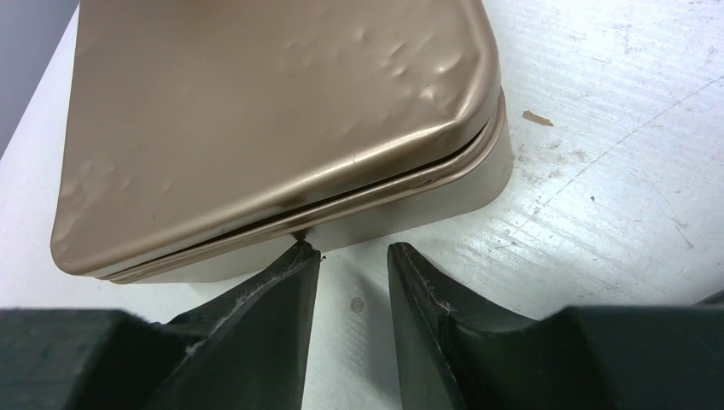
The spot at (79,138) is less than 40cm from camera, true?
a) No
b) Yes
b
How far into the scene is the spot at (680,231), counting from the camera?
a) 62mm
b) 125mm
b
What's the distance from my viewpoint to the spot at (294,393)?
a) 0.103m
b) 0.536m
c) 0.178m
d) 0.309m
a
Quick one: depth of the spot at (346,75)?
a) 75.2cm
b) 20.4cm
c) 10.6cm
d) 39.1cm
c
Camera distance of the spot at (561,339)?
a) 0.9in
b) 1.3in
b
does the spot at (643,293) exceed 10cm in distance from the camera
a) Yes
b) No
a
